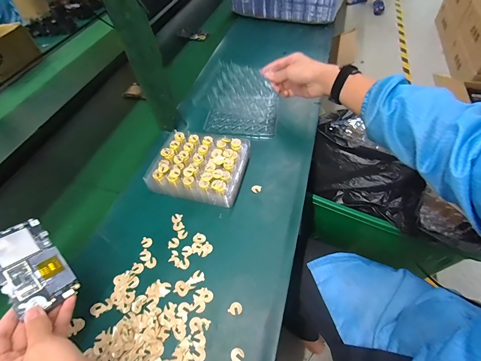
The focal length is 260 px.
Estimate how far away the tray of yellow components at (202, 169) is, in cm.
52.0
